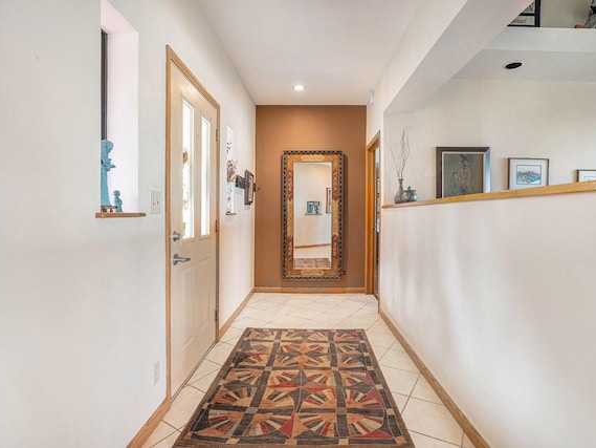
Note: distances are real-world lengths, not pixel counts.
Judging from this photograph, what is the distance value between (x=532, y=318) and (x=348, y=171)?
3.41 metres

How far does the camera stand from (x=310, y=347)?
258 centimetres

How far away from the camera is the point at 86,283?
1135mm

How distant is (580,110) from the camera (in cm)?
305

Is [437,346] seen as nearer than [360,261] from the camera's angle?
Yes

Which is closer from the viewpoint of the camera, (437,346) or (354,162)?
(437,346)

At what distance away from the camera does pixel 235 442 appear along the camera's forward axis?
59.7 inches

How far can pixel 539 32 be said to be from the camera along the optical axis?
2.39 m

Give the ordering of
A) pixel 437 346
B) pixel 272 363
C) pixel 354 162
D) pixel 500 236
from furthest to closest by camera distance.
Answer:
pixel 354 162 → pixel 272 363 → pixel 437 346 → pixel 500 236

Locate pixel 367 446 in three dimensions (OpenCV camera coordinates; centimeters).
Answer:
(34, 108, 147)

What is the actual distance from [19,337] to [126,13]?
1322mm

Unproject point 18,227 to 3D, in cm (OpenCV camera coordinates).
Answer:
(-77, 1, 86)

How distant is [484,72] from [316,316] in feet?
9.90

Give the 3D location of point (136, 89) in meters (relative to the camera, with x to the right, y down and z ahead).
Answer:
(-0.75, -0.62, 1.44)

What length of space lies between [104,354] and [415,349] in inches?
81.3

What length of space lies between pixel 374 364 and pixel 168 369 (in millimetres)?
1441

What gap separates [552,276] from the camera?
100 cm

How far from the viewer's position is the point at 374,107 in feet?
12.5

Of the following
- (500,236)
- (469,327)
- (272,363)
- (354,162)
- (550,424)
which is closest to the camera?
(550,424)

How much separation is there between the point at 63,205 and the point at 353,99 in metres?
3.75

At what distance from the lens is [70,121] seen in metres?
1.04

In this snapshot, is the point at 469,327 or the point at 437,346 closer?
the point at 469,327

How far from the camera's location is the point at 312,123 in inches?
170
